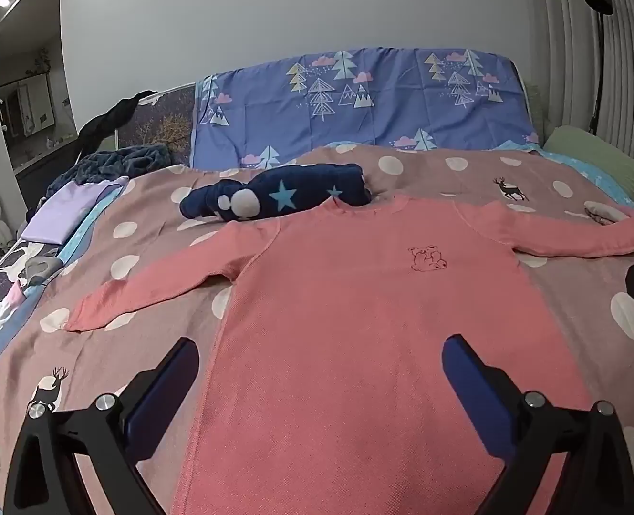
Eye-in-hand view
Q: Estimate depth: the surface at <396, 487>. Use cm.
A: 16.2
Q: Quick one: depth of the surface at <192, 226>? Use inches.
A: 24.0
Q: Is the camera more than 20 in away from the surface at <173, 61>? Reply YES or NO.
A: YES
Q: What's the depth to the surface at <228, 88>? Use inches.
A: 42.5
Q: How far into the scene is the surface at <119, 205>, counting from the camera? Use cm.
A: 67.6
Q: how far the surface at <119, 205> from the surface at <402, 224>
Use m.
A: 0.728
